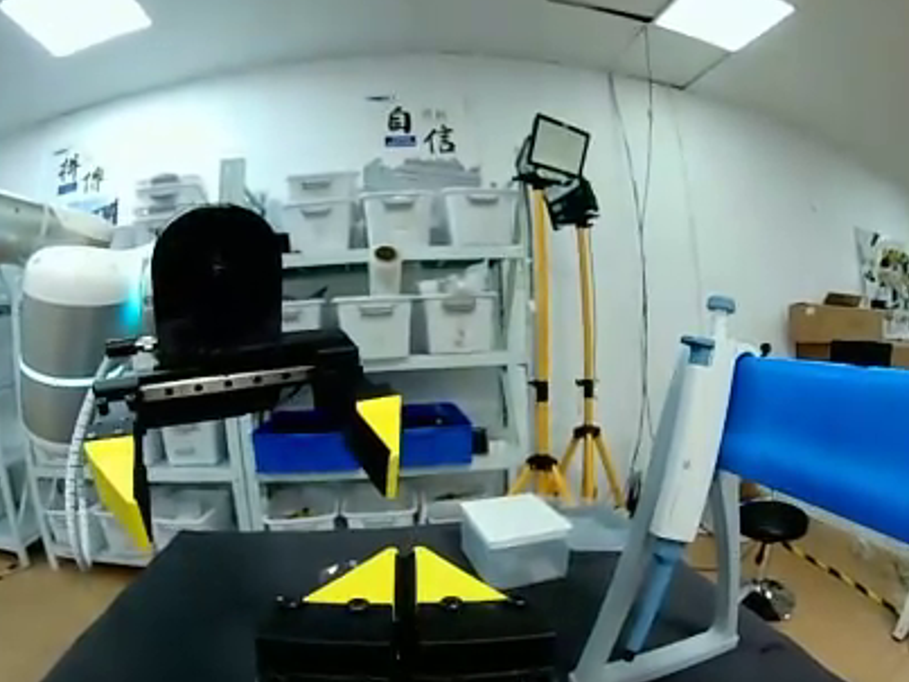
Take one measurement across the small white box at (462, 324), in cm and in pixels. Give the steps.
True span ≈ 27.3 cm
Endpoints: (425, 324), (495, 324)
Span in pixels = 495 - 425 = 70 px
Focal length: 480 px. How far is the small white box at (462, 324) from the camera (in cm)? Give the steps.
Distance = focal length * true span / span in pixels = 480 * 27.3 / 70 = 187.2 cm
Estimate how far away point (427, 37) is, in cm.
202.8
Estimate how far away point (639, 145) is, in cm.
230.3
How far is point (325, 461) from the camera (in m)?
1.77
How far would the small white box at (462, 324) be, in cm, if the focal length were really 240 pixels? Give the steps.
Distance = focal length * true span / span in pixels = 240 * 27.3 / 70 = 93.6 cm
